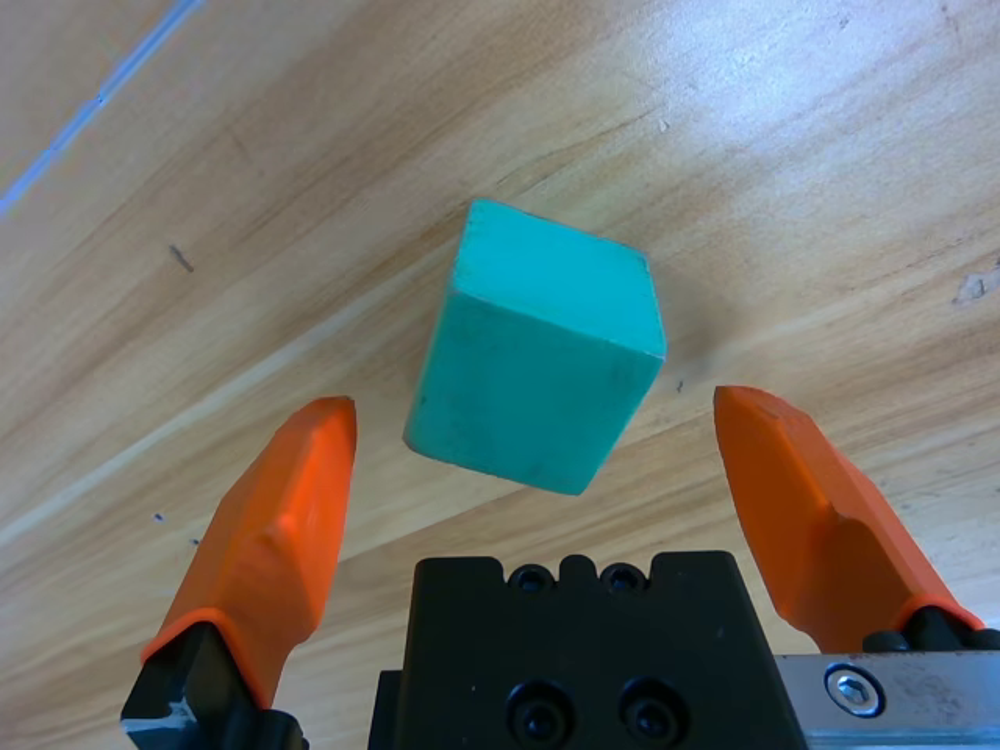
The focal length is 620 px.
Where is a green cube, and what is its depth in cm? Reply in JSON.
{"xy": [536, 369], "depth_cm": 11.0}
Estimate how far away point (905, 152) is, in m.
0.120
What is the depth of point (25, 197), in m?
0.142
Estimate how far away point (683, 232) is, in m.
0.134
